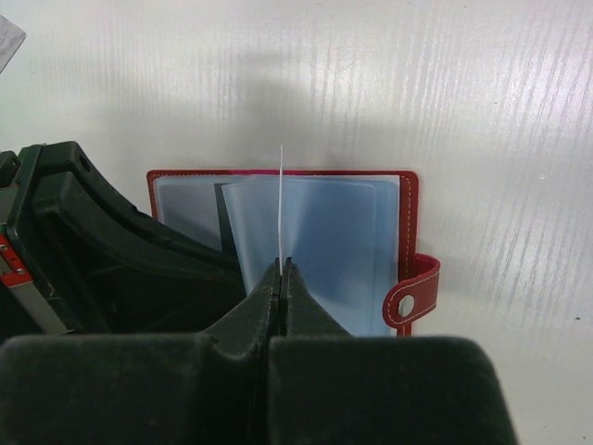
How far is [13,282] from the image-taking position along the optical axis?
0.373 ft

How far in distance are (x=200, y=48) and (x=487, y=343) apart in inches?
8.49

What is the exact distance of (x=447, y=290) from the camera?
182 mm

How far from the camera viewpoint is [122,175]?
23.6 cm

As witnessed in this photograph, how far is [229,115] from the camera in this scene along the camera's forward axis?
0.20 m

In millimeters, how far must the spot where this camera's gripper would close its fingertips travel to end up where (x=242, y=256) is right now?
50

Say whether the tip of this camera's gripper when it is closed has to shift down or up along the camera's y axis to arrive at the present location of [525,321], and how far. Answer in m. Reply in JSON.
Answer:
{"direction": "down", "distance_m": 0.027}

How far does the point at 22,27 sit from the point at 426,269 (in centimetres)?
29.3

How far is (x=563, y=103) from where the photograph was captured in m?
0.15

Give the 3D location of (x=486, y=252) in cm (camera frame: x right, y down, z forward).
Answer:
(8.9, 1.3, 17.1)

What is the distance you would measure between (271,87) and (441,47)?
0.272ft

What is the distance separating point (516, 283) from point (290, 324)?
0.13 metres

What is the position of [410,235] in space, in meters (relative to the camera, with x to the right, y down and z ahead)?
(0.055, 0.006, 0.180)

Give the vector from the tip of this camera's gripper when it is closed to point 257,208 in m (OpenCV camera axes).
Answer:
(-0.015, -0.028, 0.038)

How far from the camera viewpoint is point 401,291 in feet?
0.51

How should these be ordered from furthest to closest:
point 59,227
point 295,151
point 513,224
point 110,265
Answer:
1. point 295,151
2. point 513,224
3. point 110,265
4. point 59,227

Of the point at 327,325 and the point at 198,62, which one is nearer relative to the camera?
the point at 327,325

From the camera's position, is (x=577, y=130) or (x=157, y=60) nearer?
(x=577, y=130)

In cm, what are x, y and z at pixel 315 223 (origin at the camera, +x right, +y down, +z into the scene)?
(0.8, 0.0, 18.6)

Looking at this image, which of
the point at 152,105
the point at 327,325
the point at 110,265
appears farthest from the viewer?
the point at 152,105

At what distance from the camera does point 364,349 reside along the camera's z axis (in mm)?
33

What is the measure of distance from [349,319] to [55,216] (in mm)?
143

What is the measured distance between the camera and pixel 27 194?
0.384ft

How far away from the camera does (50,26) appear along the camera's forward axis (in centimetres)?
22.8

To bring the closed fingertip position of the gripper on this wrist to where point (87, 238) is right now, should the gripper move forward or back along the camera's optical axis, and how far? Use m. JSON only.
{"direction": "back", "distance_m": 0.023}

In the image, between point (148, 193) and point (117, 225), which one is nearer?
point (117, 225)

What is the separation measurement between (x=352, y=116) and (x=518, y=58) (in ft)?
0.24
